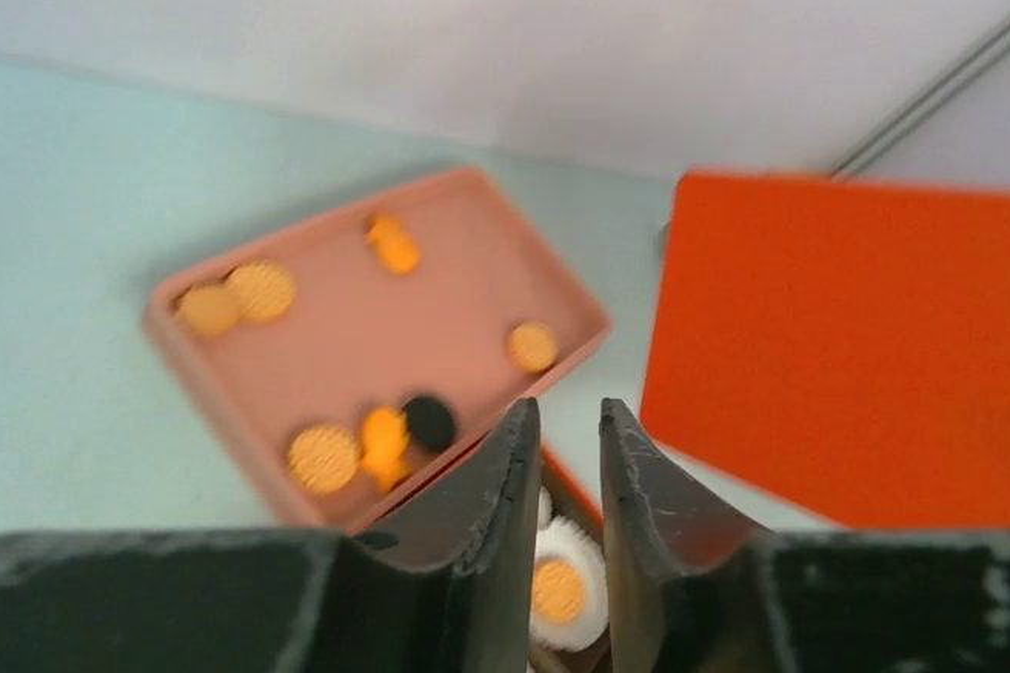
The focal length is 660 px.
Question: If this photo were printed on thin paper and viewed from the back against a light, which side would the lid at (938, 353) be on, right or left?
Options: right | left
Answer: left

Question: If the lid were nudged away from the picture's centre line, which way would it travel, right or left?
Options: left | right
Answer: right

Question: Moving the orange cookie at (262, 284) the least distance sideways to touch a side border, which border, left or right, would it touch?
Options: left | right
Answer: left

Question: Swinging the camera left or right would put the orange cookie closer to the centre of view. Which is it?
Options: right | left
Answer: left

